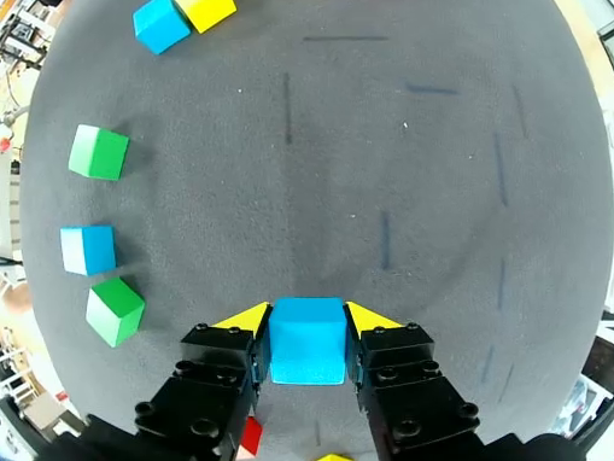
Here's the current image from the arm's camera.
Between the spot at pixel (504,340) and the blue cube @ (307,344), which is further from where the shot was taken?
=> The spot at pixel (504,340)
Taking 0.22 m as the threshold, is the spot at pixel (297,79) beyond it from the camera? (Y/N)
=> N
